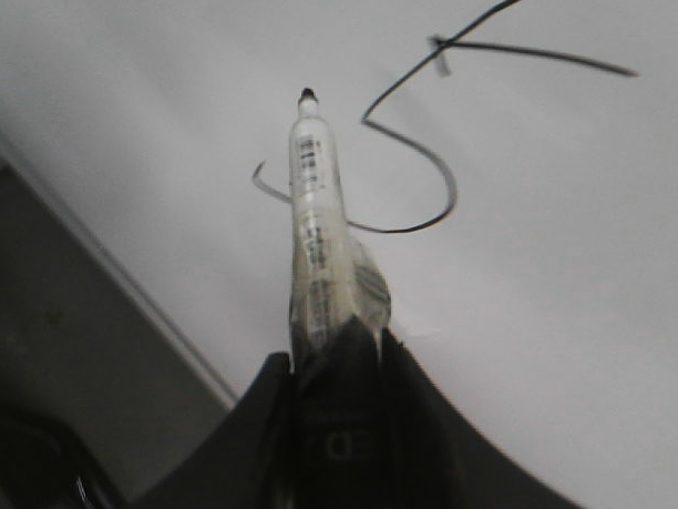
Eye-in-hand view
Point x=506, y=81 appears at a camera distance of 24cm.
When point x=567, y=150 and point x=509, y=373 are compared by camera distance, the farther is point x=509, y=373.
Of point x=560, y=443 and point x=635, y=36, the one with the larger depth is point x=560, y=443.
